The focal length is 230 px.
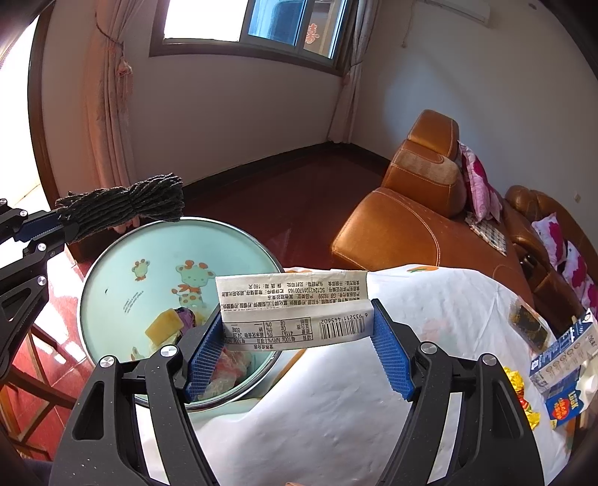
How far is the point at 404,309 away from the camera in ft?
0.681

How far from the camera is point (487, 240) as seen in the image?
883 millimetres

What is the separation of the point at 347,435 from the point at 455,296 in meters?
0.213

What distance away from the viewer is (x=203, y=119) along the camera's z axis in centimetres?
104.0

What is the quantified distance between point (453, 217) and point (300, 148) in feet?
4.827

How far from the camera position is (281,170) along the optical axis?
1843 millimetres

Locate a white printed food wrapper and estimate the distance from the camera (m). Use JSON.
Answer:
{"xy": [295, 310], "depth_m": 0.099}

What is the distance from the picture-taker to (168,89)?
76.4 centimetres

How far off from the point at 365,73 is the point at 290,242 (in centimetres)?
208.8

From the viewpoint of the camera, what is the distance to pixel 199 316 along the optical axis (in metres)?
0.321

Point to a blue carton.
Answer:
(564,355)

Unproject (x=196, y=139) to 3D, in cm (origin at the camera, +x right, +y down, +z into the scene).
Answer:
(-54.3, -58.2, 108.8)

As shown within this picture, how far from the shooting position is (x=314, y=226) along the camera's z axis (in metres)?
1.377

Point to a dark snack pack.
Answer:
[527, 325]

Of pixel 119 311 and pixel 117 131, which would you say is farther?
pixel 117 131

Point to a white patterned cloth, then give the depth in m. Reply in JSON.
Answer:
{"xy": [336, 411], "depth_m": 0.126}

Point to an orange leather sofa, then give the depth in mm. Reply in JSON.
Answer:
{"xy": [419, 217], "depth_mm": 834}

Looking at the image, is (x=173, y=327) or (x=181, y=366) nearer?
(x=181, y=366)

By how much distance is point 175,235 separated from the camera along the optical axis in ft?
0.871

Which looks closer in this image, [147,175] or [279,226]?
[147,175]

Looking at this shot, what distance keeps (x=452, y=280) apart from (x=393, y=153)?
95.20 inches

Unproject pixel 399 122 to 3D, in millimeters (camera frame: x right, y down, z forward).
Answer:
(1100, -1299, 2018)
